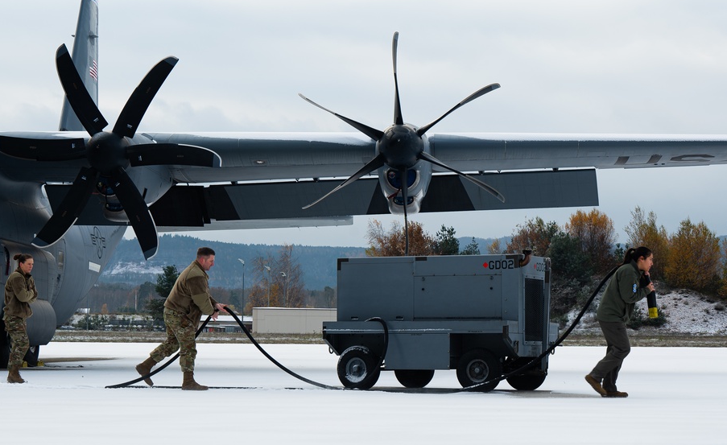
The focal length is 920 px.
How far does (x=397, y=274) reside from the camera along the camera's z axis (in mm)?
13135

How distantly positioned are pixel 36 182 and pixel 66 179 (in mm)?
922

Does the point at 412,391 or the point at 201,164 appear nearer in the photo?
the point at 412,391

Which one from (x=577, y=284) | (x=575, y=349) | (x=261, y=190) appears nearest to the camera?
(x=261, y=190)

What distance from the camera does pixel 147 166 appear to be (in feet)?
57.7

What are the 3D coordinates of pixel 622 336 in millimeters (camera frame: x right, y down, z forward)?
(3184, 1404, 11345)

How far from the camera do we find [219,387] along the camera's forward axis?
41.0 feet

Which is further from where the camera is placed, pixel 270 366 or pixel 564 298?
pixel 564 298

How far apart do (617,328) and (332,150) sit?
27.5 feet

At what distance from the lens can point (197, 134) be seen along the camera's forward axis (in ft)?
60.2

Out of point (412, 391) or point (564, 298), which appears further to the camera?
point (564, 298)

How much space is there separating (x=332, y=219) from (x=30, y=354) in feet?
23.6

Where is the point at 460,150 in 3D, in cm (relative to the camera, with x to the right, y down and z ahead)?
(194, -144, 1830)

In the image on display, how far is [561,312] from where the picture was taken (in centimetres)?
7575

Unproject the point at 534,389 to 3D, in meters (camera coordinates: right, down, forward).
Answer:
(2.41, 2.36, 13.02)

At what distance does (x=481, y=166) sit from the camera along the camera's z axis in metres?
19.3

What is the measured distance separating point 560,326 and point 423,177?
58917 mm

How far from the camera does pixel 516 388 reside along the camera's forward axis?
13258 millimetres

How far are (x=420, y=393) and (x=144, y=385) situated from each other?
161 inches

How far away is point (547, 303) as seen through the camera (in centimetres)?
1342

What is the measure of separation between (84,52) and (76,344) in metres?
20.7

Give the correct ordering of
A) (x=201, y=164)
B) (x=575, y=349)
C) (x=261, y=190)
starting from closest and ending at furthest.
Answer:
1. (x=201, y=164)
2. (x=261, y=190)
3. (x=575, y=349)

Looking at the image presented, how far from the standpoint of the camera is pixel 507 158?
18.6 meters
